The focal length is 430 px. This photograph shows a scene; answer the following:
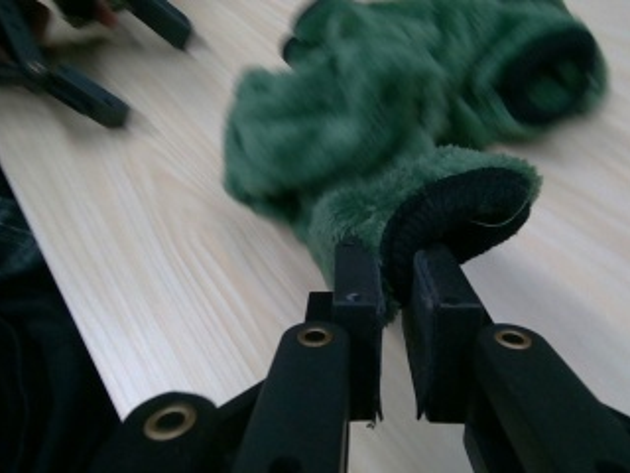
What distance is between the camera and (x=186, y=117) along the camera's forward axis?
0.898 feet

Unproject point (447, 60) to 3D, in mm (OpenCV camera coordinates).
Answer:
(68, -90, 213)

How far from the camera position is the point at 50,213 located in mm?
244

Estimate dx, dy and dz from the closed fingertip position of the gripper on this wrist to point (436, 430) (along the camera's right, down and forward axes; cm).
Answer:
(2.9, 6.7, 4.6)

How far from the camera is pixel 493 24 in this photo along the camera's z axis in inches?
8.36

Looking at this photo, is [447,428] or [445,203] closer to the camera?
[445,203]

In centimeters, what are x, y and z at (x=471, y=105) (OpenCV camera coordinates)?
(8.3, -6.9, 22.0)

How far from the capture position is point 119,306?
0.21 meters

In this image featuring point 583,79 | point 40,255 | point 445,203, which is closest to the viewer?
point 445,203

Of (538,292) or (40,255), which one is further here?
(40,255)

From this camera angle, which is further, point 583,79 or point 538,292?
point 583,79

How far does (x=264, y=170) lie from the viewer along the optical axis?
0.17 meters

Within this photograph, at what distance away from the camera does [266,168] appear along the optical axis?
171mm

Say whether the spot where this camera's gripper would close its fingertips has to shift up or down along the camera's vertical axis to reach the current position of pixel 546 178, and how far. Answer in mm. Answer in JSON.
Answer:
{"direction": "up", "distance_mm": 36}

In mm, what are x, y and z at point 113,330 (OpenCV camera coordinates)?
(-91, 42, 200)

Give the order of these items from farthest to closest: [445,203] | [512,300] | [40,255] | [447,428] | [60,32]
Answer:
[60,32]
[40,255]
[512,300]
[447,428]
[445,203]

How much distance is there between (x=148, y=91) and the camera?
11.55 inches

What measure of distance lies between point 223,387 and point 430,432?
0.275 feet

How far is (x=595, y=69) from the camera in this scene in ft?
0.69

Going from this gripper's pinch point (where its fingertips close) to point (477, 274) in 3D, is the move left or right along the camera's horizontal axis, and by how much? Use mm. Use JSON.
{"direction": "right", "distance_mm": 57}

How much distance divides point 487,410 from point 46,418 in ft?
0.95

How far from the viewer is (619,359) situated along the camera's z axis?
16.0 centimetres

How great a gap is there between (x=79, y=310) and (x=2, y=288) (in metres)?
0.14

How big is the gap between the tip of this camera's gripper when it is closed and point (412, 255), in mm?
17

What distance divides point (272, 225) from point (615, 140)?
7.41 inches

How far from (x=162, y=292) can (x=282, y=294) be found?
0.189ft
